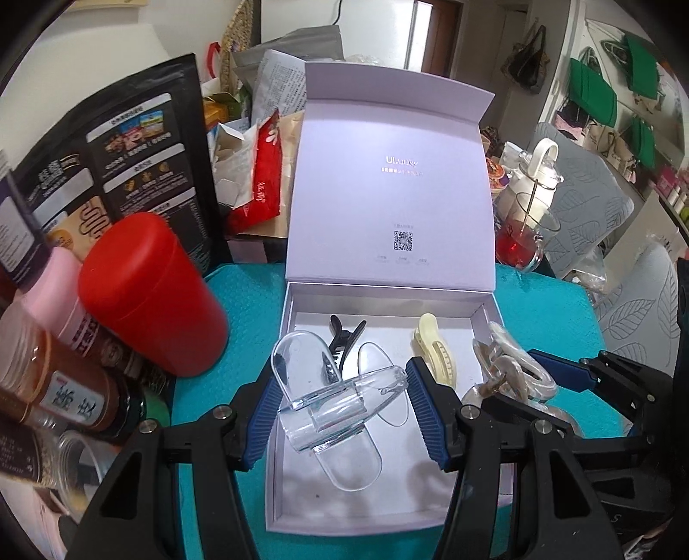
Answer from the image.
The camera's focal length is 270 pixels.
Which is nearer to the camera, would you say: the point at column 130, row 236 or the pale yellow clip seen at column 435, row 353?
the point at column 130, row 236
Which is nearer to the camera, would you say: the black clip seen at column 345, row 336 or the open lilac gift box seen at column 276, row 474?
the open lilac gift box
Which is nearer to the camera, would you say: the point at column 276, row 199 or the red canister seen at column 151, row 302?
the red canister seen at column 151, row 302
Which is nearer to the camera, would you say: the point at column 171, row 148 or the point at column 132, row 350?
the point at column 171, row 148
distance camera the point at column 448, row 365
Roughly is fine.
232 millimeters
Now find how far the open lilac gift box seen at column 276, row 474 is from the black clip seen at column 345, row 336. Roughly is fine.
145 millimeters
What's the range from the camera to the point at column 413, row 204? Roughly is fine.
253 millimeters
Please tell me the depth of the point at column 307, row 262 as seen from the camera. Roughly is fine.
247 millimeters
